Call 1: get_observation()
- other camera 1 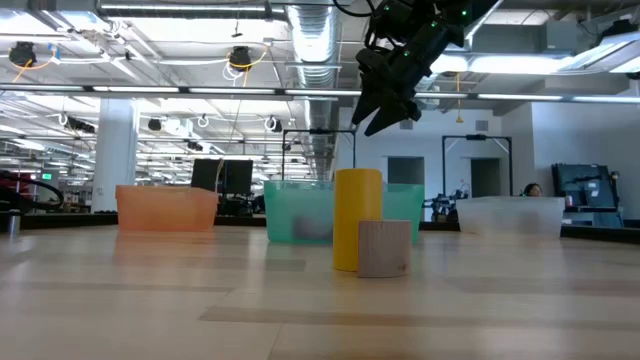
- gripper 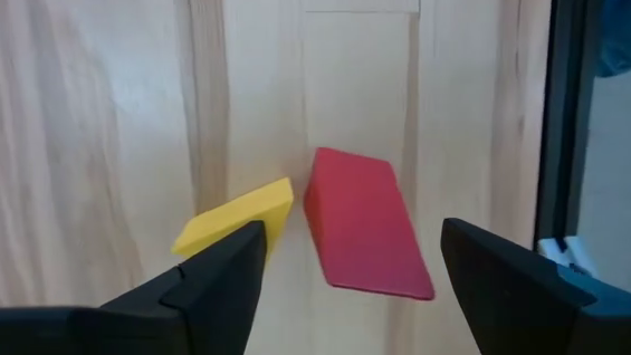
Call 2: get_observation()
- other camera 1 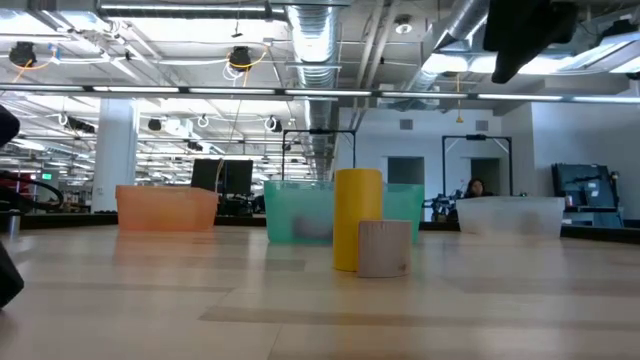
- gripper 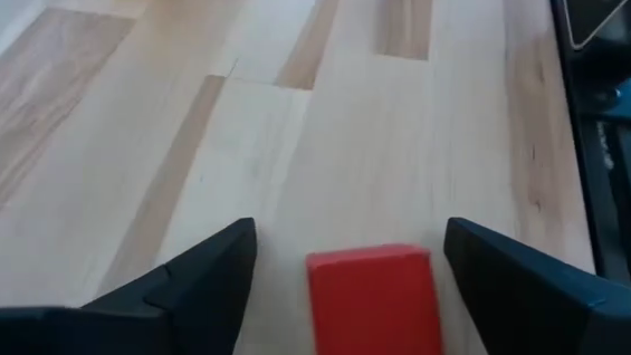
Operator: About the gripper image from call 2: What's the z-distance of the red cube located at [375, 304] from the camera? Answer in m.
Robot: 0.085 m
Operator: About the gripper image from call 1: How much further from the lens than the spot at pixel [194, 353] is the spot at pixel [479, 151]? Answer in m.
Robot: 0.086 m
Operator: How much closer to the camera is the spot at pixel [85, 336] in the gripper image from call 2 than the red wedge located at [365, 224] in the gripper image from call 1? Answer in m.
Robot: 0.066 m
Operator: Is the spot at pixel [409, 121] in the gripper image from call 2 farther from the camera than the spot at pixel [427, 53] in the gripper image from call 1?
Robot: No
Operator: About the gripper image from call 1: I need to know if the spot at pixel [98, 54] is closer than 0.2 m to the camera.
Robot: Yes
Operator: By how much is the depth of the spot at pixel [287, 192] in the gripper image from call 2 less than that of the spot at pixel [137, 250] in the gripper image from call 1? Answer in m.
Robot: 0.033 m
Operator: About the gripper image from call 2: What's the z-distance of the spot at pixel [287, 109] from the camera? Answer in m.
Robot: 0.118 m
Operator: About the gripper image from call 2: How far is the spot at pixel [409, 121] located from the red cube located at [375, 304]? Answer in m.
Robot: 0.058 m
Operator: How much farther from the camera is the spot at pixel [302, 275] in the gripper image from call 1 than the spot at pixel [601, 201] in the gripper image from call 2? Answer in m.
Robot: 0.051 m
